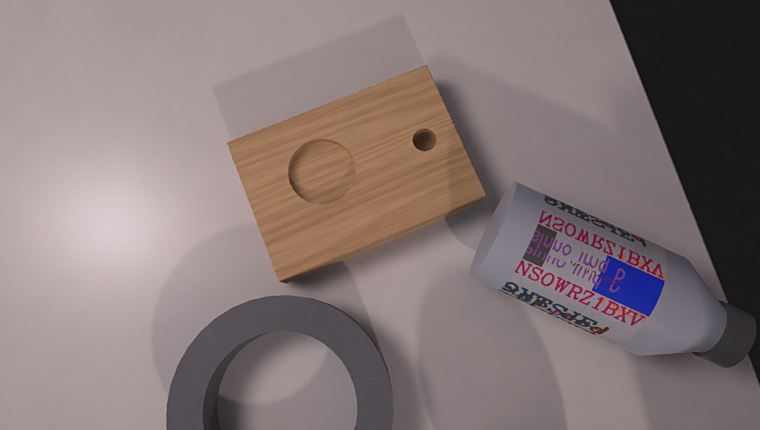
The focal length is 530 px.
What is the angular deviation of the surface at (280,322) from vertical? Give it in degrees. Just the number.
90
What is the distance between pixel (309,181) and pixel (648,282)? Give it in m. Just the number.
0.174
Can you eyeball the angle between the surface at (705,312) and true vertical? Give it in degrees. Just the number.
61
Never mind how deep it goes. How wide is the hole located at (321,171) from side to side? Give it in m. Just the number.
0.036
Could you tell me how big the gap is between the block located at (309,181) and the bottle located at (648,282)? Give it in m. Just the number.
0.009
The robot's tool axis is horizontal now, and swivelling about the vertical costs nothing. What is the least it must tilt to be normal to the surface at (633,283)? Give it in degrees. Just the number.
86
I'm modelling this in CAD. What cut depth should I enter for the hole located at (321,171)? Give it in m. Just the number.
0.005
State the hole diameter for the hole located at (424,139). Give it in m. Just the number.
0.013
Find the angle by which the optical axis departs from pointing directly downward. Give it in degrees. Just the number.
10
